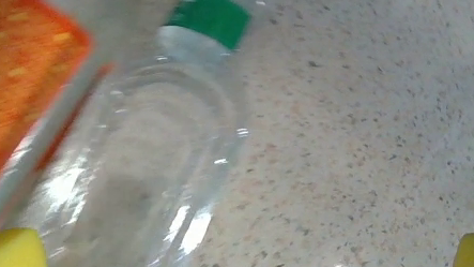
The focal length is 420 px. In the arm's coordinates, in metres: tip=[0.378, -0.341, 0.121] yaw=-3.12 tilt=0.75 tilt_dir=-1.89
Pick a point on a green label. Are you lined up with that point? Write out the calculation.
Green label: pixel (203, 12)
Spot straight below the gripper: (182, 223)
Gap right in the image ~ -0.001 m
Gap up in the image ~ 0.083 m
Image right, in the arm's axes = (cos(yaw), sin(yaw)) = (cos(-3.12), sin(-3.12)) = (-1.000, -0.022)
Image up, in the arm's axes = (-sin(yaw), cos(yaw)) = (0.022, -1.000)
Move = gap right * image right + gap up * image up = -0.001 * (-1.000, -0.022) + 0.083 * (0.022, -1.000) = (0.003, -0.083) m
Target = tip + move = (0.378, -0.341) + (0.003, -0.083) = (0.381, -0.424) m
Length of the move = sqrt(0.003**2 + (-0.083)**2) = 0.083 m
Lined up (within 0.02 m)? 0.083 >= 0.02, so no
